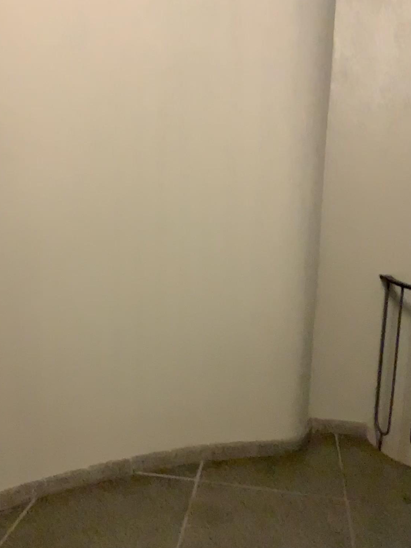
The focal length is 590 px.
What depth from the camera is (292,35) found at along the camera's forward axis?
2.64 meters

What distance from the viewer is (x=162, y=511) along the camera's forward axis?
2.48 meters

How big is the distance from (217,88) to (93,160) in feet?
2.12

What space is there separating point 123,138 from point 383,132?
4.39 ft

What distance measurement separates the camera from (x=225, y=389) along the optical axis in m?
2.91

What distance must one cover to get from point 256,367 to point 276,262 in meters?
0.54

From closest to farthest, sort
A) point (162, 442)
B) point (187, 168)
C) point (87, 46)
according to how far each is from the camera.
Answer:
point (87, 46)
point (187, 168)
point (162, 442)

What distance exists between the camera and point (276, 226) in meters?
2.80

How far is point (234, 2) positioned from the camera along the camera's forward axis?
99.5 inches

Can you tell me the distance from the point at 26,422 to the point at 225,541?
96 cm

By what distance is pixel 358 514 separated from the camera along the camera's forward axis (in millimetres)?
2536

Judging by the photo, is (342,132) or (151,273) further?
(342,132)

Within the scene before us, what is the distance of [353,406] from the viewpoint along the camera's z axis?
10.7 feet

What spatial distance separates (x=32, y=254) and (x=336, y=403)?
187cm

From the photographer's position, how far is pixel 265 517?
2.48 meters

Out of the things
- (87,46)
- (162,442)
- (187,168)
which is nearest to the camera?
(87,46)

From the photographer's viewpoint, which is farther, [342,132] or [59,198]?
[342,132]

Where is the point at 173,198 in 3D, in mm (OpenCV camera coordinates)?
(-144, -338, 2630)

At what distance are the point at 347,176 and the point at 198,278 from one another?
0.97m

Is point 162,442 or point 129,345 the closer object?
point 129,345

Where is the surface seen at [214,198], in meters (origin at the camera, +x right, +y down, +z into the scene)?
(0.04, -0.34, 2.69)

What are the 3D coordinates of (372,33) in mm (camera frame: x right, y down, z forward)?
(814, -1175, 2888)

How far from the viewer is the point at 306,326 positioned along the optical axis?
3.04m
